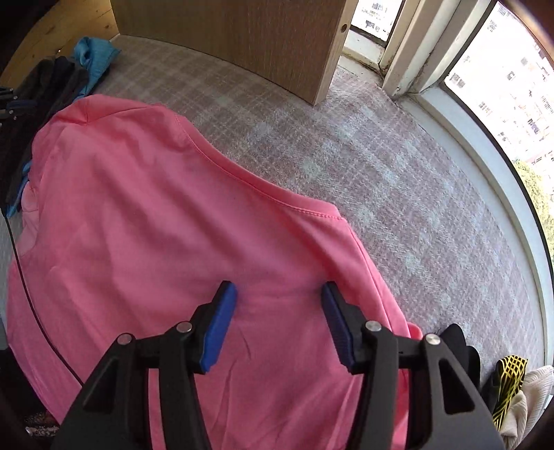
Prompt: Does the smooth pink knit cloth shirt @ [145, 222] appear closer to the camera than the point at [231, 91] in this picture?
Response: yep

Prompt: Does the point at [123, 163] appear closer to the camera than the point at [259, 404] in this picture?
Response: nope

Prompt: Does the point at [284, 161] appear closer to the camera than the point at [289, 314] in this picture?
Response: nope

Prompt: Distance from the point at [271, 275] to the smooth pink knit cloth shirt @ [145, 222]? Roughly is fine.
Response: 3 inches

